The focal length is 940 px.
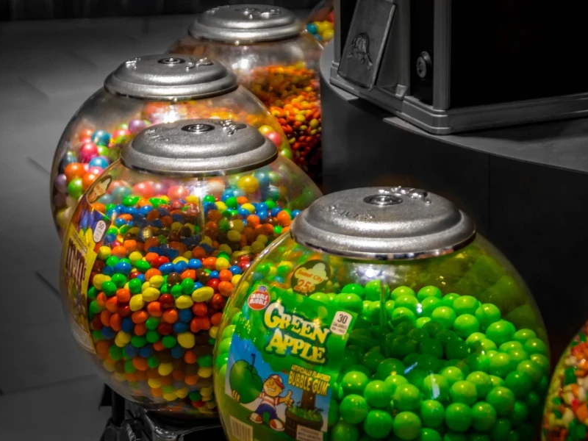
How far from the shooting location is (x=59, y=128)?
3.95 meters

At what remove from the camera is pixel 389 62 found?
1451 mm

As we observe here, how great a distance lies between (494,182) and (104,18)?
4.77 meters

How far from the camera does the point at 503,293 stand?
3.39 ft

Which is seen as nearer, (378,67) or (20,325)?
(378,67)

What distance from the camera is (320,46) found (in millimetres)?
2018

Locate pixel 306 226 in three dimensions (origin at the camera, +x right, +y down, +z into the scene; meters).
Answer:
(0.01, 0.01, 1.01)

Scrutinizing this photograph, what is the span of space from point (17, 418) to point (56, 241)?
3.16ft

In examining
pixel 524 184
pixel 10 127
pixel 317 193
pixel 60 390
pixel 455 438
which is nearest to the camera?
pixel 455 438

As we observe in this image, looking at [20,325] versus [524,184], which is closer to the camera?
[524,184]

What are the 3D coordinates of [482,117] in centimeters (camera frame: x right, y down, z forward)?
(27, -15, 134)

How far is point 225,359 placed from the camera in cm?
108

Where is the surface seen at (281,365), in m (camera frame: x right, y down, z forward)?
(-0.01, 0.15, 0.97)

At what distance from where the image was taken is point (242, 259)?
1271 millimetres

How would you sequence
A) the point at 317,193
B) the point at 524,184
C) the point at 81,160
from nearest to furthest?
1. the point at 524,184
2. the point at 317,193
3. the point at 81,160

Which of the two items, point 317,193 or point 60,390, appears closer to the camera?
point 317,193

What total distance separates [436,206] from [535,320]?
171 millimetres

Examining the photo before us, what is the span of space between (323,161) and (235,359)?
745 millimetres

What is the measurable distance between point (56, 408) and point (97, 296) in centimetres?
106

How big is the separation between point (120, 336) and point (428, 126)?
0.52 meters

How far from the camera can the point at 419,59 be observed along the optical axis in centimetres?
139

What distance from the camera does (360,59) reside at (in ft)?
4.91

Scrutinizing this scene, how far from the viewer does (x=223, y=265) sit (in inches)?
49.3
